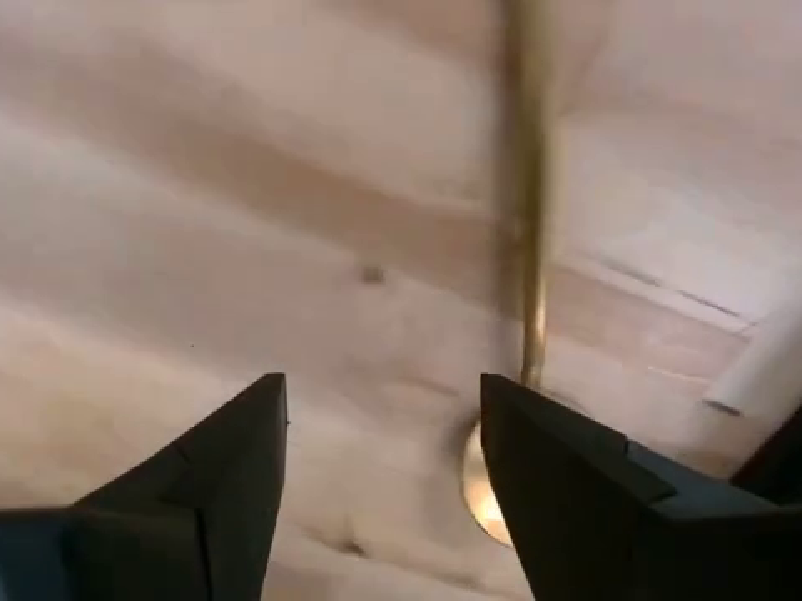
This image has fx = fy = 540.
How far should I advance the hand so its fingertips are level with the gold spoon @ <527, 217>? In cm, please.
2.2
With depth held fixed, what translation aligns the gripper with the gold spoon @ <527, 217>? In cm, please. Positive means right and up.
+3.1, +3.1
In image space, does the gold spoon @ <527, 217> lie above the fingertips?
yes
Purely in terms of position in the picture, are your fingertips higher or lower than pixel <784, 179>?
lower
